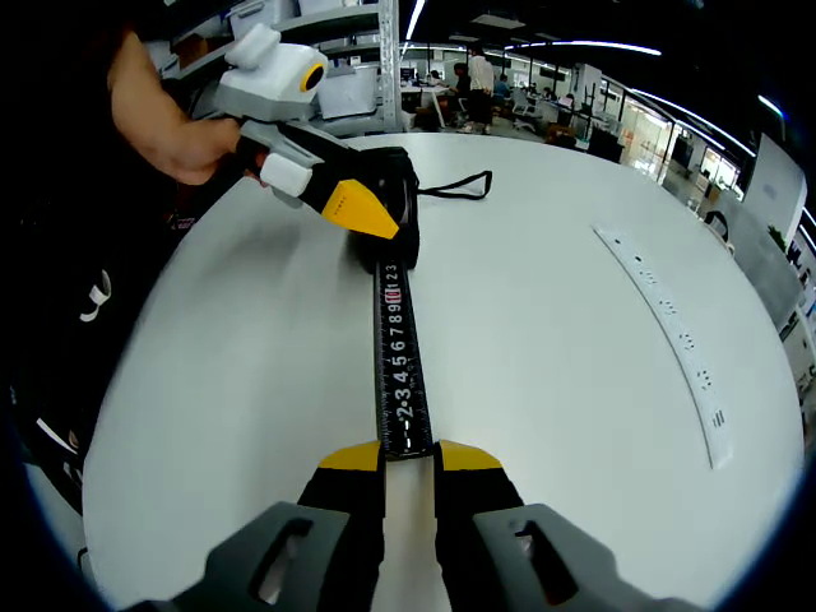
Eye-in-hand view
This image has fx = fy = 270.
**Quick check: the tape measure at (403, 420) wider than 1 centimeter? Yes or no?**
yes

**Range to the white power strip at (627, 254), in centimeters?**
approximately 23.0 centimeters

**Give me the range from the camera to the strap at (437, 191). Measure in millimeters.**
approximately 296 millimeters

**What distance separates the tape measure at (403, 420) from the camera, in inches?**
approximately 4.6 inches

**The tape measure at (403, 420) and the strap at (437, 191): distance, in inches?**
approximately 10.4 inches

